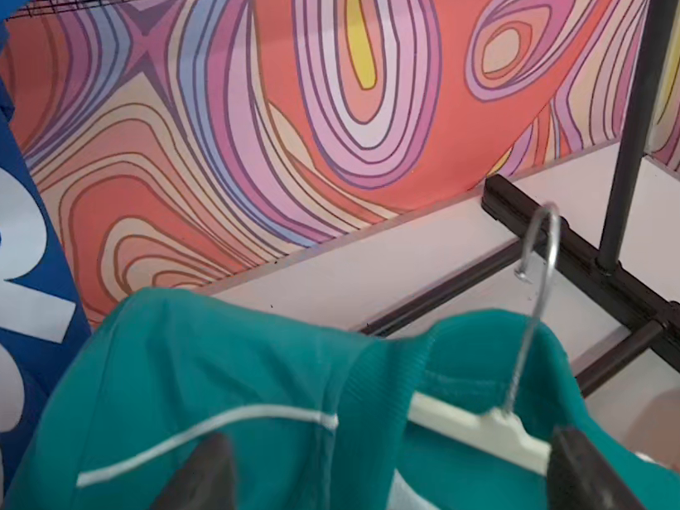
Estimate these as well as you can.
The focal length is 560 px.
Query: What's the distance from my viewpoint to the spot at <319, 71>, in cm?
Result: 62.6 cm or so.
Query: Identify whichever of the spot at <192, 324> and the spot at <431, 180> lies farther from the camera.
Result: The spot at <431, 180> is further away.
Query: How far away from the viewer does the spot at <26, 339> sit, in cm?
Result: Estimated at 34.8 cm.
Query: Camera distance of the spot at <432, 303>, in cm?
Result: It's 60.9 cm away.
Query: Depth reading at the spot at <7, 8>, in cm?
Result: Looks like 16.0 cm.
